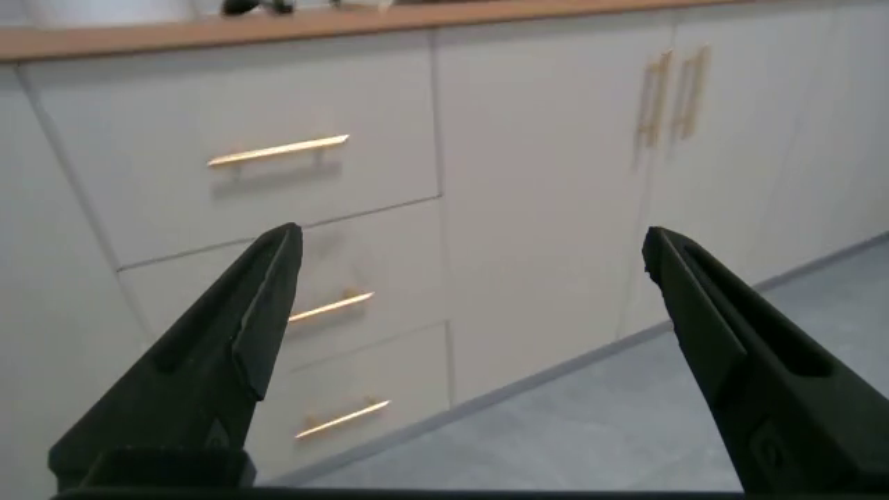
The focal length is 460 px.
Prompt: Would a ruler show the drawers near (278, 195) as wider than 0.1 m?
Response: Yes.

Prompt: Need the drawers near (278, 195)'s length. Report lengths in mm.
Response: 380 mm.

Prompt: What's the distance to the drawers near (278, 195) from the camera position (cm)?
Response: 53.5 cm.

